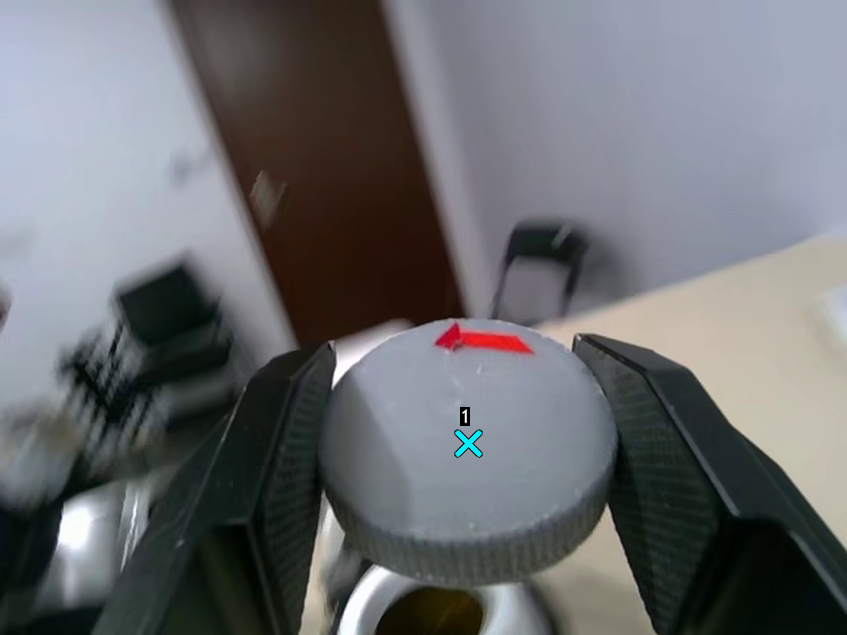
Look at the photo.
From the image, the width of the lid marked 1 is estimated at 4.5 cm.
